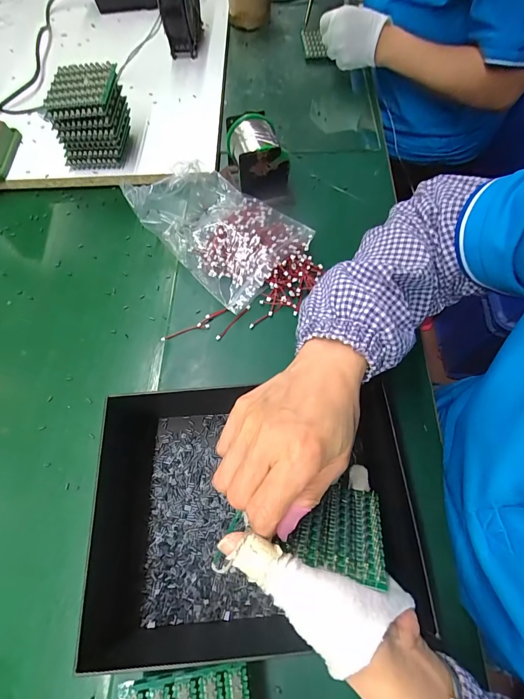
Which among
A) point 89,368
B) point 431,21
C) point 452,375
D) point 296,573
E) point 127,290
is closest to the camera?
point 296,573

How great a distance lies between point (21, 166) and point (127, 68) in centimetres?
24.3

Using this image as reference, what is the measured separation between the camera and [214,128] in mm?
612

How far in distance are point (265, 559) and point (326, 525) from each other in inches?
2.35

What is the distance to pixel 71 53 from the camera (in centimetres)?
66.5

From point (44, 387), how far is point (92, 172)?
0.325m

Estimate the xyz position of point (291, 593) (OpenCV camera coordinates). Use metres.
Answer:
(0.016, 0.132, 0.189)

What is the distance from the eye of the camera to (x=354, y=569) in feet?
0.681

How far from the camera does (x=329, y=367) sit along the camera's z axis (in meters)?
0.242

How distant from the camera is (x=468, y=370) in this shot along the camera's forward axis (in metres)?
1.077

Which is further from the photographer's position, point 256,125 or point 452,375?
point 452,375

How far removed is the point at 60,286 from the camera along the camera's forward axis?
1.506 ft

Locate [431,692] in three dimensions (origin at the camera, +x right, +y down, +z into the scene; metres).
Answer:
(0.089, 0.179, 0.182)

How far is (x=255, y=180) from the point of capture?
0.459 metres

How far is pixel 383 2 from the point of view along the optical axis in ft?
1.711

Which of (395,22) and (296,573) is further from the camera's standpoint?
(395,22)

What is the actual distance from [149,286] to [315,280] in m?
0.211

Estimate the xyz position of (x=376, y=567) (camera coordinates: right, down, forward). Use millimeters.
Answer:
(69, 131, 209)

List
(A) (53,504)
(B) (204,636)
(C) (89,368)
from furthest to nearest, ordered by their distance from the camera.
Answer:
(C) (89,368), (A) (53,504), (B) (204,636)

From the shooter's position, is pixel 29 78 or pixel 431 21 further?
pixel 29 78

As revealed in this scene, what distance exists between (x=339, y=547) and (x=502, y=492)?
0.108 meters

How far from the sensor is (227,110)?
600 mm

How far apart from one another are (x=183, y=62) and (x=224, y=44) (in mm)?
80
